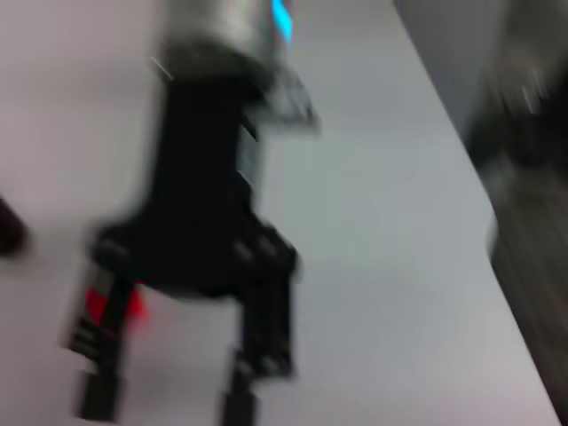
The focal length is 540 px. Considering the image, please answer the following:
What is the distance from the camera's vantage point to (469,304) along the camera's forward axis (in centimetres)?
38.0

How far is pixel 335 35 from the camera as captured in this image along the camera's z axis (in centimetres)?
58.8

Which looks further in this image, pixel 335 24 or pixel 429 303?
pixel 335 24

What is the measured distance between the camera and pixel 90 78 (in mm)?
520

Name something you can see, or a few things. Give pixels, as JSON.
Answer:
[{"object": "red block", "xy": [137, 305]}]

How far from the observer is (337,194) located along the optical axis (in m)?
0.441

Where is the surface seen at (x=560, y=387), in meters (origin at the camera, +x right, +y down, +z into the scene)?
(0.619, 0.375, 1.196)

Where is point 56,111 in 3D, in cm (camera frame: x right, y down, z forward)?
(-19.9, -9.5, 48.9)

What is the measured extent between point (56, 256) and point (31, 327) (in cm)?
5.6

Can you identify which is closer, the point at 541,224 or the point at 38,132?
the point at 38,132

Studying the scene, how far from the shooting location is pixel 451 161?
1.544 feet

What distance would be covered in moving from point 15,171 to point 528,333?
1.192m

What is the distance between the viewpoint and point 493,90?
1.761m

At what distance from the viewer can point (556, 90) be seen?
4.449ft

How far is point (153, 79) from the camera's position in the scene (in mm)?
523

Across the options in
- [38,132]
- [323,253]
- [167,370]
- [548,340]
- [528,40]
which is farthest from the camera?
[528,40]

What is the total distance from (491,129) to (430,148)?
115.2 cm

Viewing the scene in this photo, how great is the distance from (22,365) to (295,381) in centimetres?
17.0
